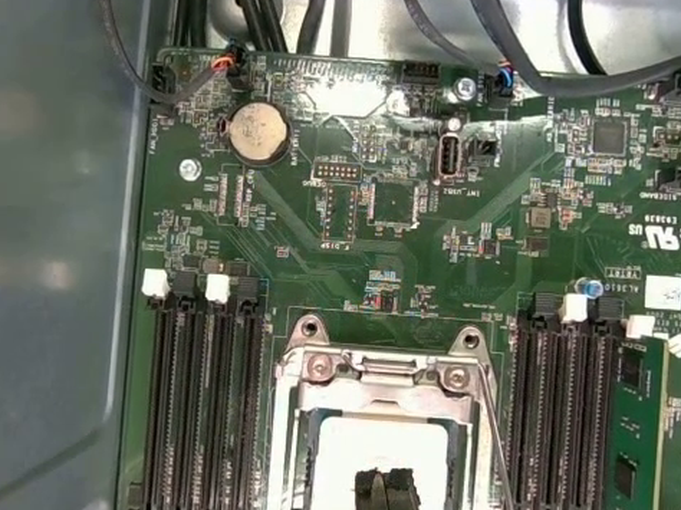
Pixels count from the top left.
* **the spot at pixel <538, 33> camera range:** 0.213m.
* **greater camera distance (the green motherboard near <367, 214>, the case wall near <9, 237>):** The green motherboard.
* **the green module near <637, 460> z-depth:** 0.172m.
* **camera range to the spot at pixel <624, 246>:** 0.197m.
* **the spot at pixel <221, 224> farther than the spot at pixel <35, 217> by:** 0.058m.
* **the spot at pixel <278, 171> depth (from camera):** 0.201m.
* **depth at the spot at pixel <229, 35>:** 0.220m.
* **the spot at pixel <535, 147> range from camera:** 0.199m.
